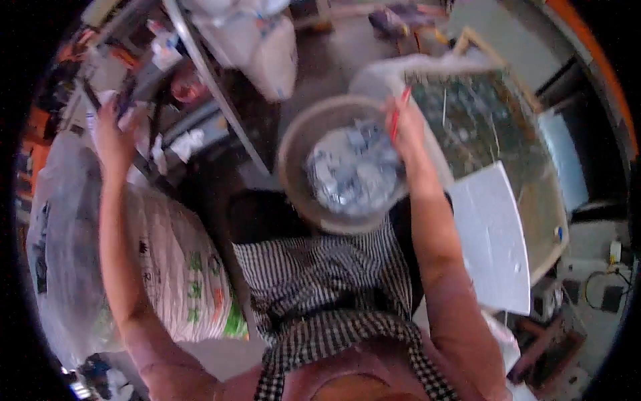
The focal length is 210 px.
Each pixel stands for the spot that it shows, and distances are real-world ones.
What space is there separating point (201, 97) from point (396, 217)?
35.76 inches

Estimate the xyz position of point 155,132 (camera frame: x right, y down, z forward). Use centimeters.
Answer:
(-82.2, -35.1, 65.1)

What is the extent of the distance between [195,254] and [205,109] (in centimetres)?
59.1

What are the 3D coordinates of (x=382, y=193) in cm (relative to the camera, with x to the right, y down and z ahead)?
(22.3, -5.7, 86.0)

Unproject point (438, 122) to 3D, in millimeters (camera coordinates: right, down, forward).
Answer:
(427, -332, 680)

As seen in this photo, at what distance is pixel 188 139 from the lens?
64.6 cm

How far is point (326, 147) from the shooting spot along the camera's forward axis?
91.1cm

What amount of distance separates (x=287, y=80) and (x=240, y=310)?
44.47 inches

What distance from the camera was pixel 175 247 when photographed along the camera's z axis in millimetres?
540

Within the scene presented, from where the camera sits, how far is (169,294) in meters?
0.487

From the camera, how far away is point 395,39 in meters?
0.936

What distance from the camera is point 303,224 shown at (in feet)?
2.651

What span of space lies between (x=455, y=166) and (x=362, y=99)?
519mm

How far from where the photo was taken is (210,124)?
66.6cm

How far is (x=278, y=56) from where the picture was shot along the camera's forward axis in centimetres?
72.0

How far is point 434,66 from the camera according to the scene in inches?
26.58
